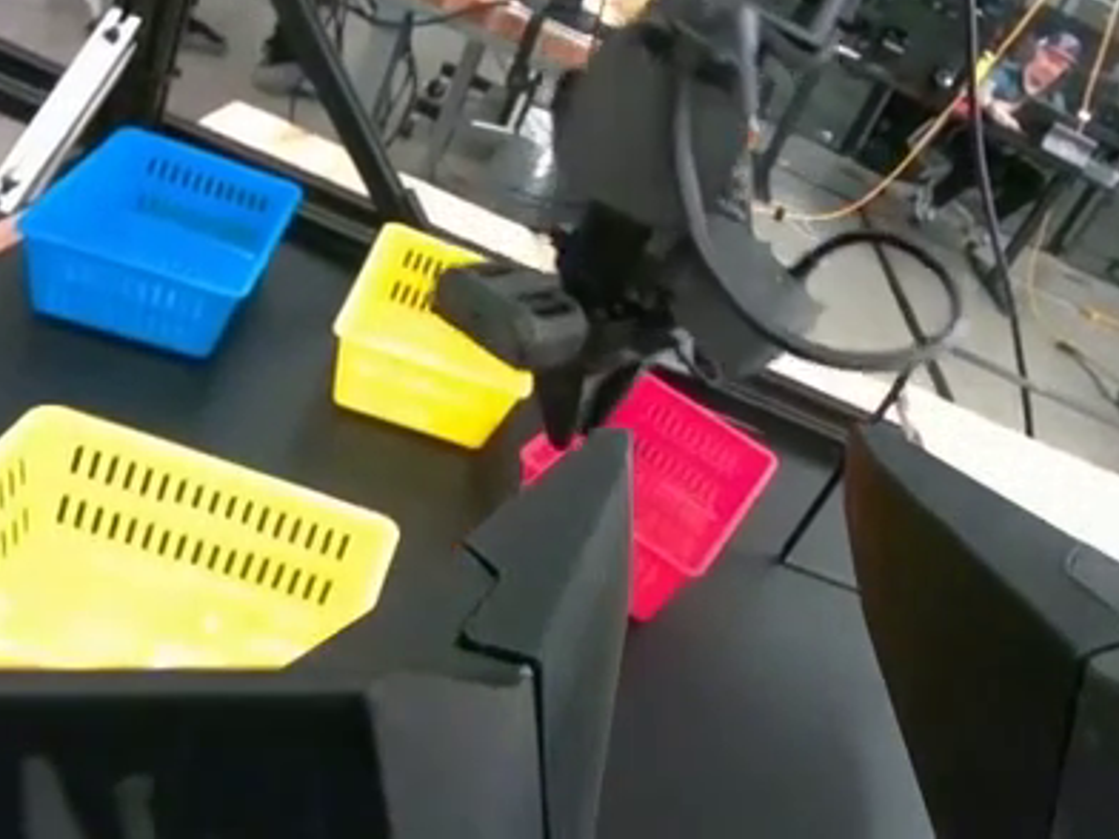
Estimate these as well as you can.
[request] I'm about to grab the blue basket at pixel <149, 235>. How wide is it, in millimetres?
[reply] Best guess: 137 mm.
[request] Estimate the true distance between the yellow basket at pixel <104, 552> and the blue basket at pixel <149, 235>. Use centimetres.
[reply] About 26.8 cm.
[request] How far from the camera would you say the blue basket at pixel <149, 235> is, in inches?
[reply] Close to 23.3 in.
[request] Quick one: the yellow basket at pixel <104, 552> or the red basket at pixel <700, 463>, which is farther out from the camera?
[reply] It's the red basket.
